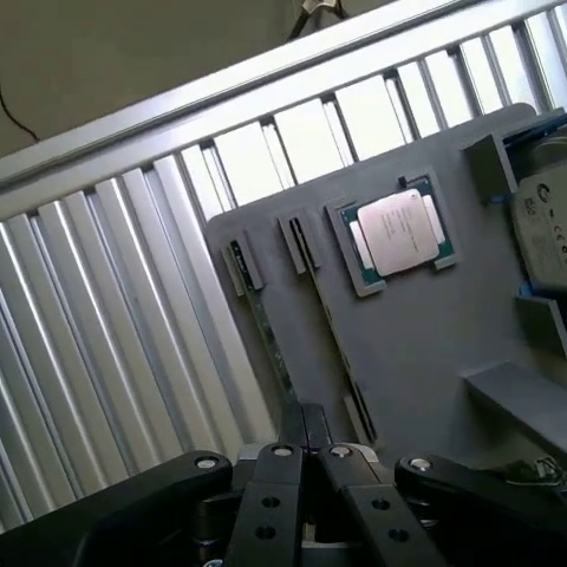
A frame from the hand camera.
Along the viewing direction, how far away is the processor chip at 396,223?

26.4 cm.

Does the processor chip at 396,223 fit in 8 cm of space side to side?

Yes.

